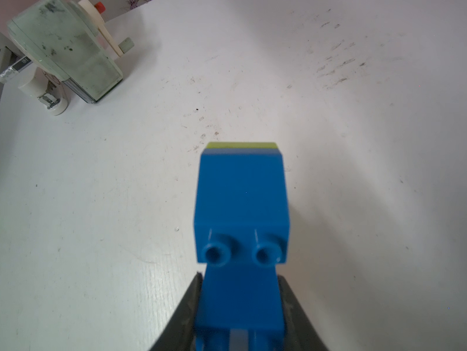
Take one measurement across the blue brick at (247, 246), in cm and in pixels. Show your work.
Actual span ≈ 3.3 cm
Opposite edges: (195, 246), (287, 246)
Span in pixels = 287 - 195 = 92 px
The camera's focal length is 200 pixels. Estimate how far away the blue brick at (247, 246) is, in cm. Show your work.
Distance = focal length · actual span / span in pixels = 200 · 3.3 / 92 = 7.2 cm
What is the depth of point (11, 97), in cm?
31.5
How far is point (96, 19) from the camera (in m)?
0.23
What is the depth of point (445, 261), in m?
0.13
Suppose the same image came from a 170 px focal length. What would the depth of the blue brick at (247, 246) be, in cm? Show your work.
Distance = focal length · actual span / span in pixels = 170 · 3.3 / 92 = 6.1 cm
